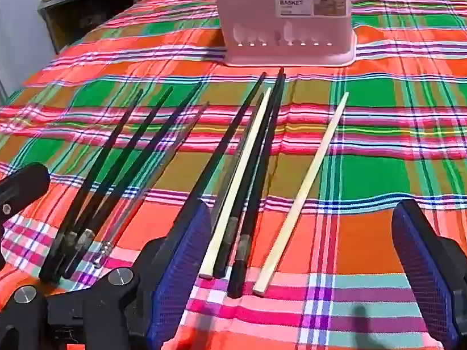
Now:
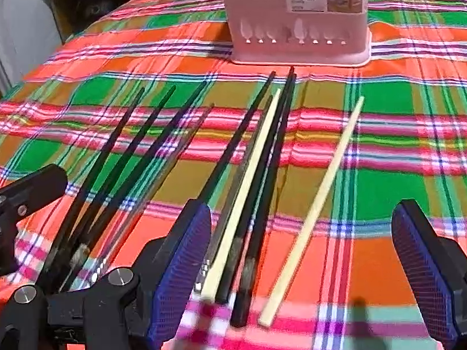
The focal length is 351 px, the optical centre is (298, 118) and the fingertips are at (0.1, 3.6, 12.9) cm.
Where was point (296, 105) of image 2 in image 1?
[286, 102]
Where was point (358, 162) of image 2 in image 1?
[343, 149]
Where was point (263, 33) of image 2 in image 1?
[255, 37]
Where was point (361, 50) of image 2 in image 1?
[346, 51]
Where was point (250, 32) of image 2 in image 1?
[242, 36]
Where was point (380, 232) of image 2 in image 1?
[364, 209]
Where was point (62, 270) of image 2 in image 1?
[69, 252]
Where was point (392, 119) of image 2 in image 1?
[375, 112]
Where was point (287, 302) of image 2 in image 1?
[279, 272]
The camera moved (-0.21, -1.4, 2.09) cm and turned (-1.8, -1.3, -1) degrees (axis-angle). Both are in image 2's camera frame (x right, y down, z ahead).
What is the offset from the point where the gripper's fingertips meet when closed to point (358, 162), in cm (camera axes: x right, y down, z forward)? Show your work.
In image 1: (343, 149)
Lens distortion: small
Without the rotation = (343, 149) rotated by (1.8, 1.3, 1) degrees = (351, 139)
Shift in y = 139 - 162 = -23 px
Pixels from centre = 139 - 118 = 21 px
Depth = (focal length * move down - pixels from centre * move ahead) / shift = (351 * (-1.4) - 21 * 2.09) / (-23) = (-491.4 - 43.89) / (-23) = -535.29 / (-23) = 23.3 cm
Right of the camera = (x - centre x) * depth / focal length = (358 - 298) * 23.3 / 351 = 4.0 cm
Down from the camera = (y - centre y) * depth / focal length = (162 - 118) * 23.3 / 351 = 2.9 cm
From the fingertips = (right, down, depth) - fingertips = (4.0, 2.9, 23.3) - (0.1, 3.6, 12.9) = (3.9, -0.7, 10.4) cm
Would the fingertips close on that exact spot? no
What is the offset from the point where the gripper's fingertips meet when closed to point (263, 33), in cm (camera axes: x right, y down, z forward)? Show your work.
In image 1: (255, 37)
Lens distortion: small
Without the rotation = (255, 37) rotated by (1.8, 1.3, 1) degrees = (264, 25)
Shift in y = 25 - 33 = -8 px, too small to triangulate
Depth by eye ≈ 34.1 cm
Right of the camera ≈ -3.5 cm
Down from the camera ≈ -8.5 cm
From the fingertips = (right, down, depth) - fingertips = (-3.5, -8.5, 34.1) - (0.1, 3.6, 12.9) = (-3.6, -12.1, 21.2) cm
Would the fingertips close on that exact spot? no
